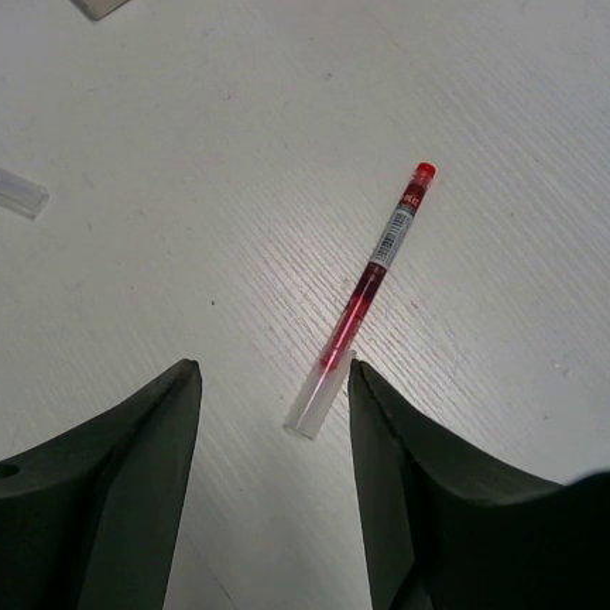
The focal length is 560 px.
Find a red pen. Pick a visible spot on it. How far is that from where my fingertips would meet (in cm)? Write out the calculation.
Where the fingertips would meet: pixel (273, 375), depth ≈ 14.9 cm
Red pen: pixel (314, 403), depth ≈ 24.6 cm
Forward = object depth - fingertip depth = 24.6 - 14.9 = 9.7 cm
Right of the fingertips ≈ 1.4 cm
Down from the fingertips ≈ 2.3 cm
Total distance = √(forward² + right² + down²) = √(9.7² + 1.4² + 2.3²) = 10.1 cm
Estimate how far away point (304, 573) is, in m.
0.231
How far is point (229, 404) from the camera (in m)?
0.247
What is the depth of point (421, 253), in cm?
26.4
